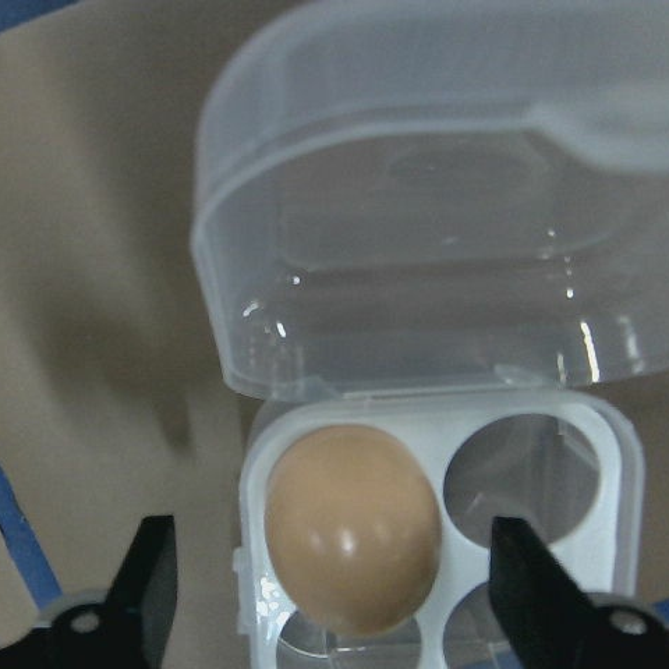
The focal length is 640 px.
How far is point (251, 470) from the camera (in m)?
0.160
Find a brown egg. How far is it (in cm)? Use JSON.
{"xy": [351, 505], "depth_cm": 13.7}
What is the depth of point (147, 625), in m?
0.118
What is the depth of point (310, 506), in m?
0.141
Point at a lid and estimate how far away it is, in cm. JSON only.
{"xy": [453, 191], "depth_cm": 18.2}
